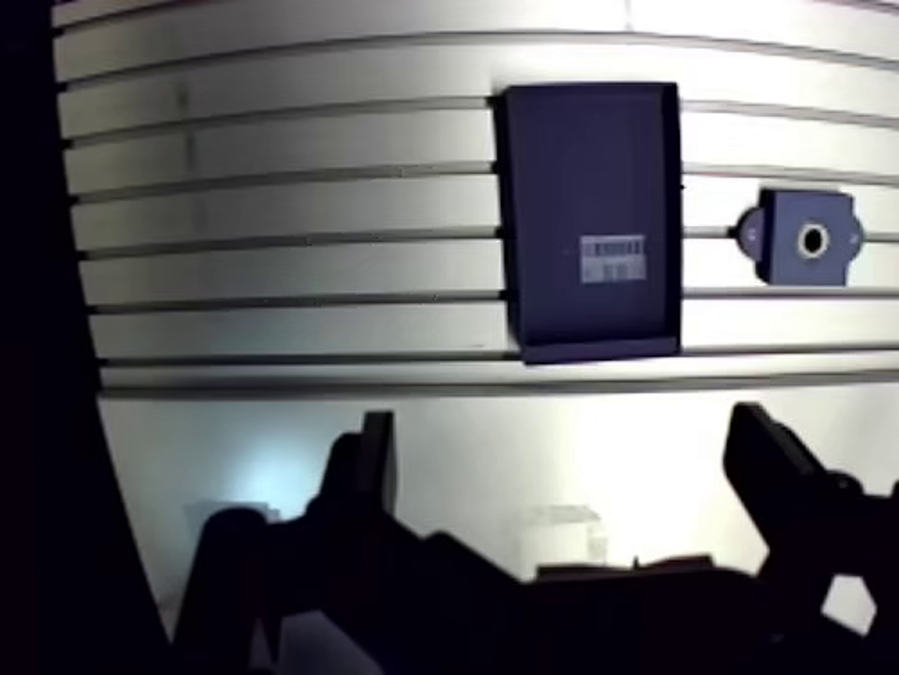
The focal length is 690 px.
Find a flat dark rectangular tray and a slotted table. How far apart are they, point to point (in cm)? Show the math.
Flat dark rectangular tray: pixel (591, 218), depth ≈ 50.6 cm
Slotted table: pixel (298, 196), depth ≈ 51.7 cm
Offset in the image plane ≈ 22.4 cm
Depth offset = 51.7 - 50.6 = 1.1 cm
Distance = √(offset in the image plane² + depth offset²) = √(22.4² + 1.1²) = 22.4 cm
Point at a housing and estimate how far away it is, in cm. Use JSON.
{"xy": [804, 239], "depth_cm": 49.3}
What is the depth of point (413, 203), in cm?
51.5
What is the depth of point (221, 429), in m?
0.573
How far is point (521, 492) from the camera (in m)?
0.582
